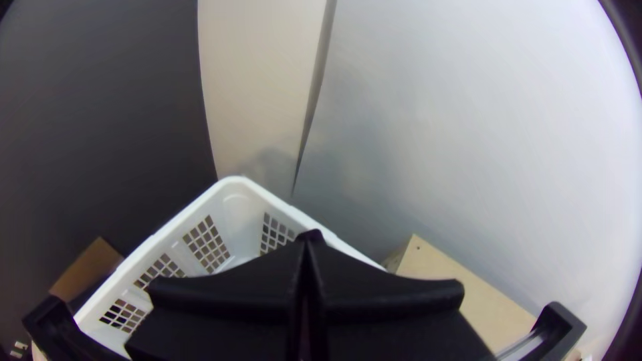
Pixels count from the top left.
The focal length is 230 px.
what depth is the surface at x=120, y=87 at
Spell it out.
fifty-five centimetres
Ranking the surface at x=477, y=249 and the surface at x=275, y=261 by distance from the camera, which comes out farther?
the surface at x=477, y=249
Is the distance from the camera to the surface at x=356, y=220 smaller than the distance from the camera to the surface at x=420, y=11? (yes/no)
no
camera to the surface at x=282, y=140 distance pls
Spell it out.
seventy-six centimetres
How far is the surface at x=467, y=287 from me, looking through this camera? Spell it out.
thirty-eight centimetres
